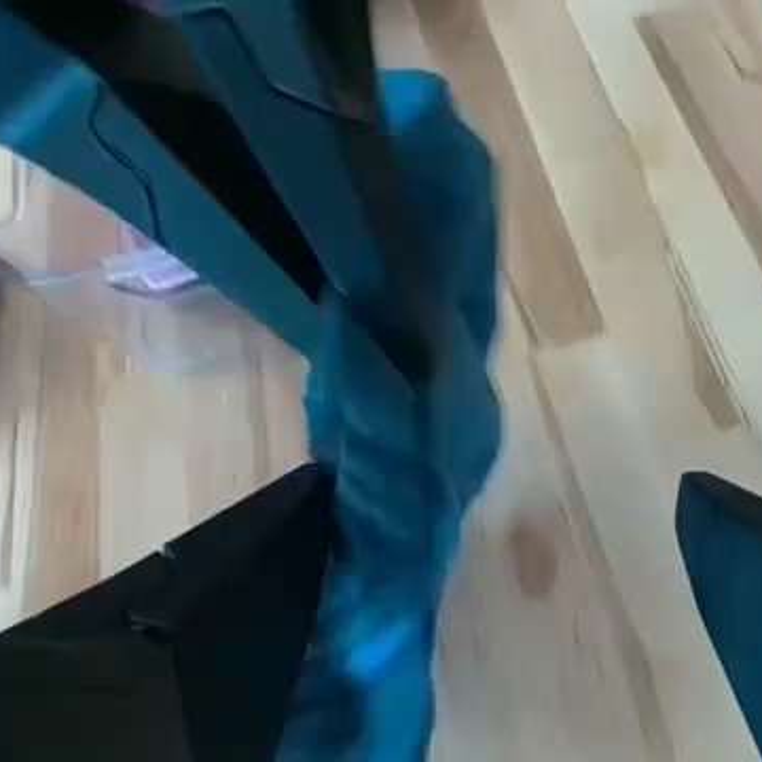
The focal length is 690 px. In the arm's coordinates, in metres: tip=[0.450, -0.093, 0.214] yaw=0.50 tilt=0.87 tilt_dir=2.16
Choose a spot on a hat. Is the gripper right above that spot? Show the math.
Hat: at (401, 424)
Going straight down, the gripper lands at: (535, 675)
Offset right in the image ≈ -0.015 m
Offset up in the image ≈ 0.005 m
Image right, in the arm's axes = (cos(yaw), sin(yaw)) = (cos(0.50), sin(0.50)) = (0.878, 0.479)
Image up, in the arm's axes = (-sin(yaw), cos(yaw)) = (-0.479, 0.878)
Move = offset right × image right + offset up × image up = -0.015 × (0.878, 0.479) + 0.005 × (-0.479, 0.878) = (-0.016, -0.003) m
Target = tip + move = (0.450, -0.093) + (-0.016, -0.003) = (0.434, -0.096) m
Length of the move = √((-0.016)² + (-0.003)²) = 0.016 m
Lined up (within 0.02 m)? 0.016 < 0.02, so yes
